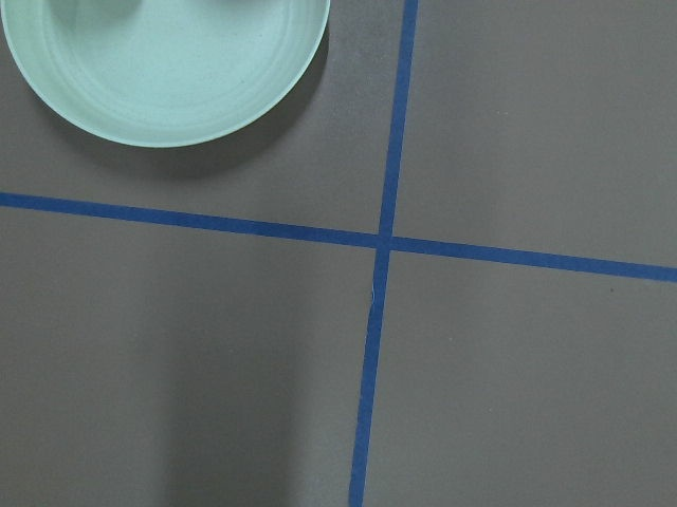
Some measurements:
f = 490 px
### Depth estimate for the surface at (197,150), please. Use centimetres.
about 35.6 centimetres

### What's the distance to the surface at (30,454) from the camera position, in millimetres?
about 340 millimetres

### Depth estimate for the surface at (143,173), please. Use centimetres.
about 35.4 centimetres

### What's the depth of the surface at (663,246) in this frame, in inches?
about 13.9 inches

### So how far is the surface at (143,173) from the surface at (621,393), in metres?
about 0.378 metres

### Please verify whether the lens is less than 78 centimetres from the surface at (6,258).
yes

